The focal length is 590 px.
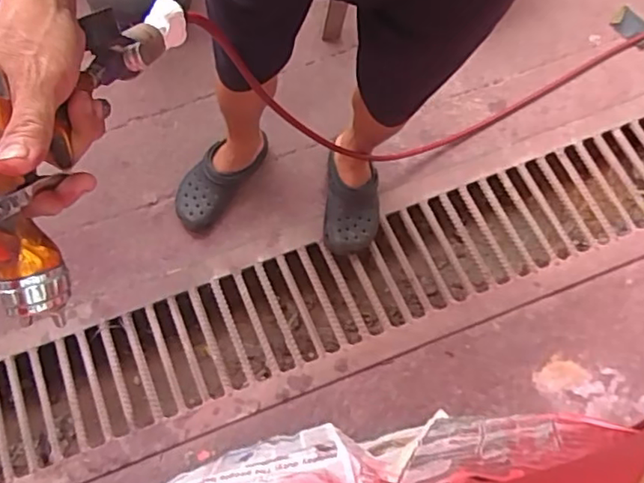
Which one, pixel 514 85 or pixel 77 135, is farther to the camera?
pixel 514 85

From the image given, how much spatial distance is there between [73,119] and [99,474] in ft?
3.171

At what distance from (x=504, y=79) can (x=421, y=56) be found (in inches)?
31.81

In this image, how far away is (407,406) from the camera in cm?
125.3

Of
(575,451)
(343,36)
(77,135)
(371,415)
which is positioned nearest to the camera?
(77,135)

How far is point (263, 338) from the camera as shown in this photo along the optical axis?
1.267 metres

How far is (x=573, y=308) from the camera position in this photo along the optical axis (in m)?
1.345

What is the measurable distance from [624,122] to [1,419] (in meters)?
1.507

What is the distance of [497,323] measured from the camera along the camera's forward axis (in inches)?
51.33

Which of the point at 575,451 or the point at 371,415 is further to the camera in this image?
the point at 371,415

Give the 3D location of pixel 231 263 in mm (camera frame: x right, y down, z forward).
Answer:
(-202, 43, 1262)

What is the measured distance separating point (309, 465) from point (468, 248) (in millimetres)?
684

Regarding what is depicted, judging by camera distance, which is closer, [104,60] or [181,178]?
[104,60]

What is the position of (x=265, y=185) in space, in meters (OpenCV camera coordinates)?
(-0.135, -0.130, 1.325)

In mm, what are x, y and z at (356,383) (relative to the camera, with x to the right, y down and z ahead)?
(57, 277, 1247)

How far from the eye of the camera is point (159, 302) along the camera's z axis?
122.9 centimetres

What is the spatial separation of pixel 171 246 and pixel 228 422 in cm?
37.8

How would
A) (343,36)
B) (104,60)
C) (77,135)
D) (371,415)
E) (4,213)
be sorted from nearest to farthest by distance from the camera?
(4,213) < (77,135) < (104,60) < (371,415) < (343,36)

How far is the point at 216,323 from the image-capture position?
4.214 feet

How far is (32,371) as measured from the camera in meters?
1.168

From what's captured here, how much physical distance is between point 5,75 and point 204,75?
43.72 inches

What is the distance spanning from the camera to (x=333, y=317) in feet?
4.307

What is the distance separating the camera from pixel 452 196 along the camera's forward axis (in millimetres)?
1388
